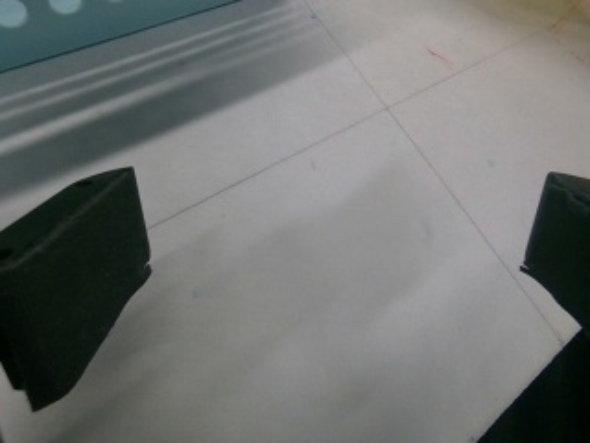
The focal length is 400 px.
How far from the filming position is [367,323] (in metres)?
0.13

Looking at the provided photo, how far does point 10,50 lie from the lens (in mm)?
125

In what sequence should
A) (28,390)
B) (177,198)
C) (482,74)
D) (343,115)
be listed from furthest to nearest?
(482,74) > (343,115) > (177,198) > (28,390)

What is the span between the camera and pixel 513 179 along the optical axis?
6.39 inches

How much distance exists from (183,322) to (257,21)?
0.12 metres

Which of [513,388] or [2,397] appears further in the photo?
[513,388]

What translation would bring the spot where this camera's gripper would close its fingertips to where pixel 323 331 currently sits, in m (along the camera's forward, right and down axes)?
(0.017, 0.000, 0.039)

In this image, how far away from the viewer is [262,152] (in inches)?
5.60

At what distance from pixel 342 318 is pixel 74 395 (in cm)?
7.7

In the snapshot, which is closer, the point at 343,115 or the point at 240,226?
the point at 240,226

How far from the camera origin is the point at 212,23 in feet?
0.52

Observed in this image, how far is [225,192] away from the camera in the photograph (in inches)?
5.28

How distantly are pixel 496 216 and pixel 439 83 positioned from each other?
0.207ft

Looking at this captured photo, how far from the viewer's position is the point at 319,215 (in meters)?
0.14

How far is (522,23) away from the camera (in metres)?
0.20

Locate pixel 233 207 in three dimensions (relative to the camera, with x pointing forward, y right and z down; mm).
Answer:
(133, -20, -5)

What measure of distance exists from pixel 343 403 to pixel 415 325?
0.04 metres

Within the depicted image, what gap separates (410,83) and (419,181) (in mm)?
46

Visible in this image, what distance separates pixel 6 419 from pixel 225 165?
0.295 ft

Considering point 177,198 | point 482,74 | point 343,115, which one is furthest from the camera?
point 482,74

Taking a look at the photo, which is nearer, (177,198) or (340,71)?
(177,198)

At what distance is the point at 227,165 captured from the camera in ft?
0.45

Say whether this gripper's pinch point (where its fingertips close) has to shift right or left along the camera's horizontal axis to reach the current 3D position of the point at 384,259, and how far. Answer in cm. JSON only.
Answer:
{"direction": "right", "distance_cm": 2.2}

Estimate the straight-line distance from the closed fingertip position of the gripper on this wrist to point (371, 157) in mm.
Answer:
52

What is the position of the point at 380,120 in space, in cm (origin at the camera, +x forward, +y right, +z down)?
(15.8, 3.4, -4.0)

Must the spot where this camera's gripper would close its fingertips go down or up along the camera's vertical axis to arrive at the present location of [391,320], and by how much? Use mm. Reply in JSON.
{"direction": "down", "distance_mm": 37}

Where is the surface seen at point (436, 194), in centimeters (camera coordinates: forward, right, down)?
(15.2, 5.4, -1.0)
